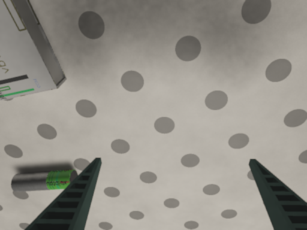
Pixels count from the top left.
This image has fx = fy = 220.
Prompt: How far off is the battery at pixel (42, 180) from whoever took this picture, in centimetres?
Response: 24.3 centimetres

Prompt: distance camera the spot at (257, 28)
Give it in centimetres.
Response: 16.4 centimetres

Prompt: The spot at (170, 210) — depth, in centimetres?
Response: 28.9 centimetres

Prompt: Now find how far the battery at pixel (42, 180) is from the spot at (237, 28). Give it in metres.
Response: 0.242 metres

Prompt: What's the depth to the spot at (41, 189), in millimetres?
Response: 247 millimetres

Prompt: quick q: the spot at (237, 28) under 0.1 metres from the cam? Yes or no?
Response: no

